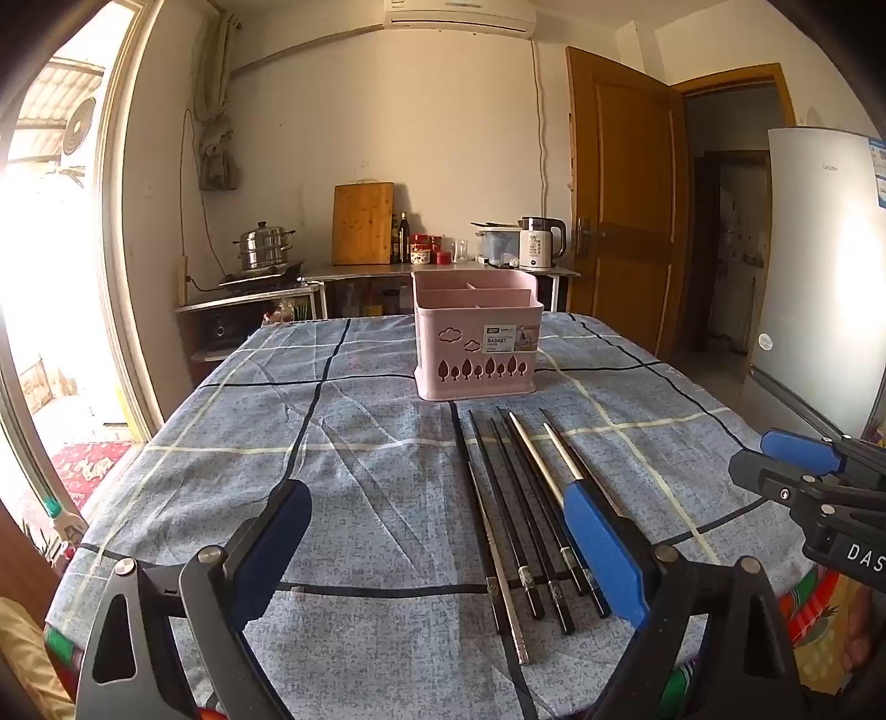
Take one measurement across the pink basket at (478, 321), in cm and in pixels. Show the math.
True span ~ 14.3 cm
Opposite edges: (416, 336), (538, 332)
Apparent span = sqrt((538 - 416)**2 + (336 - 332)**2) = 122 px
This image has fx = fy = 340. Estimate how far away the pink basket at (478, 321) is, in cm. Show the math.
Distance from the camera = focal length * true span / apparent span = 340 * 14.3 / 122 = 39.9 cm
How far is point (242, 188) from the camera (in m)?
1.402
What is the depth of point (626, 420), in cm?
34.4
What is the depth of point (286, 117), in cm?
126.6
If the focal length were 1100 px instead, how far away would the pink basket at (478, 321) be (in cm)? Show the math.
Distance from the camera = focal length * true span / apparent span = 1100 * 14.3 / 122 = 128.9 cm
